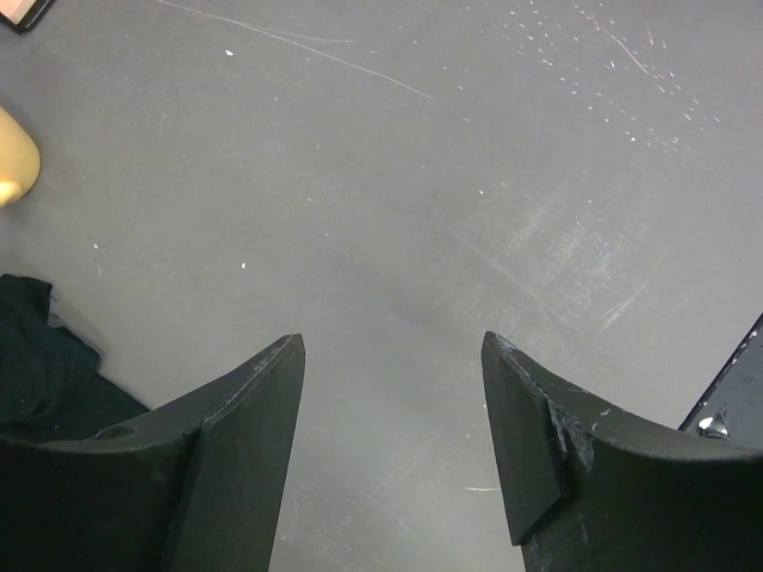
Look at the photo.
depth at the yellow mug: 30.8cm.
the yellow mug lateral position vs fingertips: Left by 24.9cm.
